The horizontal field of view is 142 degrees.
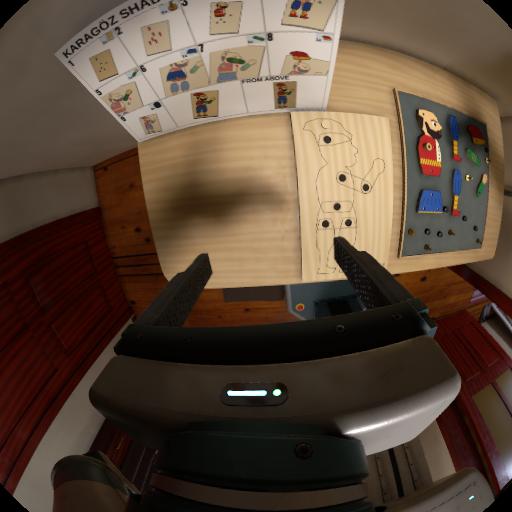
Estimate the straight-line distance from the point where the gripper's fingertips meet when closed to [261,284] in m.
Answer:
0.296

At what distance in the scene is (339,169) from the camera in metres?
0.368

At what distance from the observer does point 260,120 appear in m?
0.357

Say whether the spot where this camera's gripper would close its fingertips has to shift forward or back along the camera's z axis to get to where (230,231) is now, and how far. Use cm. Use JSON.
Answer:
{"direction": "forward", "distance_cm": 24.4}

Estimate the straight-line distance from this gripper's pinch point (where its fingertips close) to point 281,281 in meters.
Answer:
0.291

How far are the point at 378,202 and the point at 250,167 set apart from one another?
286 millimetres

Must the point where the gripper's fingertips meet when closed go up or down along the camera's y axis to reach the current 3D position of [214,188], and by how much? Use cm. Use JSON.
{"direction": "up", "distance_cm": 14.4}

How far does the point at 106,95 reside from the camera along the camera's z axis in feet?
0.721

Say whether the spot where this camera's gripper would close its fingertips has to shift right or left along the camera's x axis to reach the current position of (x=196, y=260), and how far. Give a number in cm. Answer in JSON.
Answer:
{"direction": "left", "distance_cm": 7.3}

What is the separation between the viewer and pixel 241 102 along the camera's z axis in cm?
31.3

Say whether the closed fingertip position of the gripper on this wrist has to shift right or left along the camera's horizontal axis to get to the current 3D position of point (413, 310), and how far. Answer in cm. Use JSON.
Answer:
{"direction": "right", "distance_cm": 4.8}

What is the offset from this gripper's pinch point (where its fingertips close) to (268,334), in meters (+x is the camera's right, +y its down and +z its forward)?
(-0.011, 0.029, -0.136)

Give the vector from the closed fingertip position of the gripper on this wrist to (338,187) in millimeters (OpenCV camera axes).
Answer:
(153, -140, 175)

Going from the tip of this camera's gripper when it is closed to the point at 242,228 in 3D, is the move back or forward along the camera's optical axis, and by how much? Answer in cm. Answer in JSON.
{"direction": "forward", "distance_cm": 23.9}

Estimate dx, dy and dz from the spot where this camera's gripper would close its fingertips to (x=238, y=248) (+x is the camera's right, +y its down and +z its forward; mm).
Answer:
(-55, -17, 257)

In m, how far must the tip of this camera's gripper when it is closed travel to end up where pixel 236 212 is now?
0.252

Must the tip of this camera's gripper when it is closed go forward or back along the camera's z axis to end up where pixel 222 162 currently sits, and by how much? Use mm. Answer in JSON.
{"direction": "forward", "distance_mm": 188}

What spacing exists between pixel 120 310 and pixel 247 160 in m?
1.621

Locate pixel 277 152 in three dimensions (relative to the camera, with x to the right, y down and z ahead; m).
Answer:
(0.044, -0.210, 0.381)

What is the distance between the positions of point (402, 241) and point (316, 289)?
666 millimetres
